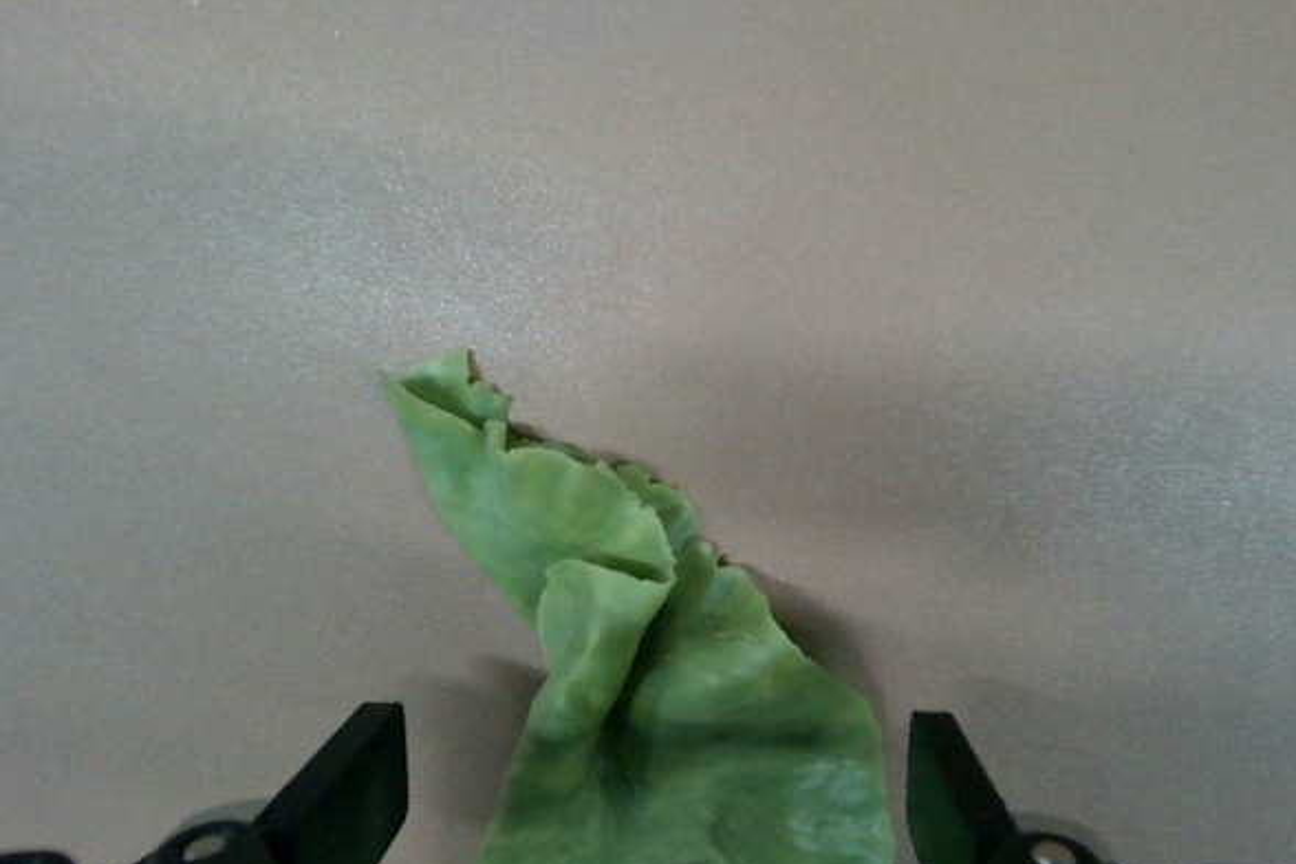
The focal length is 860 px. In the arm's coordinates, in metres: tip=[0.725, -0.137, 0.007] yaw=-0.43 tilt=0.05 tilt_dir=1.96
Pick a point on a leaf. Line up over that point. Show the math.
Leaf: pixel (662, 750)
Where the gripper would land: (658, 750)
Offset right in the picture ≈ 0.000 m
Offset up in the picture ≈ -0.001 m
Picture right, in the arm's axes = (cos(yaw), sin(yaw)) = (cos(-0.43), sin(-0.43)) = (0.909, -0.417)
Picture up, in the arm's axes = (-sin(yaw), cos(yaw)) = (0.417, 0.909)
Move = offset right · picture right + offset up · picture up = 0.000 · (0.909, -0.417) + (-0.001) · (0.417, 0.909) = (0.000, -0.001) m
Goal = tip + move = (0.725, -0.137) + (0.000, -0.001) = (0.725, -0.138) m
Length of the move = √(0.000² + (-0.001)²) = 0.001 m
Already lined up (within 0.02 m)? 0.001 < 0.02, so yes
